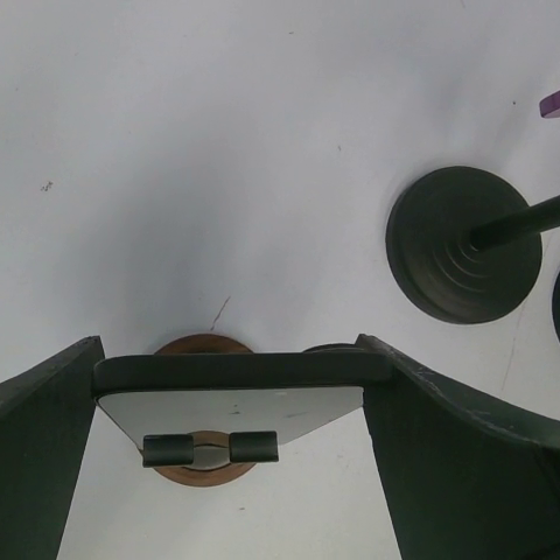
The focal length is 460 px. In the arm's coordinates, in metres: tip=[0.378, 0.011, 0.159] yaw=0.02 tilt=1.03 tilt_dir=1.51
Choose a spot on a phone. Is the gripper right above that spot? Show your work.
Phone: pixel (229, 403)
Spot straight below the gripper: (200, 344)
Error right in the image ≈ -0.003 m
Error up in the image ≈ -0.017 m
Image right, in the arm's axes = (cos(yaw), sin(yaw)) = (cos(0.02), sin(0.02)) = (1.000, 0.020)
Image up, in the arm's axes = (-sin(yaw), cos(yaw)) = (-0.020, 1.000)
Move = error right × image right + error up × image up = -0.003 × (1.000, 0.020) + (-0.017) × (-0.020, 1.000) = (-0.003, -0.017) m
Target = tip + move = (0.378, 0.011) + (-0.003, -0.017) = (0.375, -0.006) m
Length of the move = √((-0.003)² + (-0.017)²) = 0.017 m
Lined up (within 0.02 m)? 0.017 < 0.02, so yes
